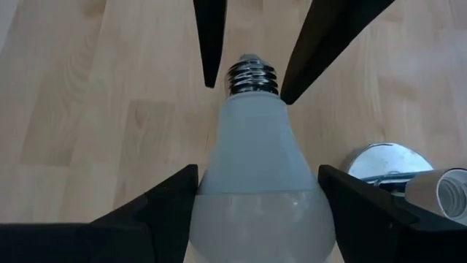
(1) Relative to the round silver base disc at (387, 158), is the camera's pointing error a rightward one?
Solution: No
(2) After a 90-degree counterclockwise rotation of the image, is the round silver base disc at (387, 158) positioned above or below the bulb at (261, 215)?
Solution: Above
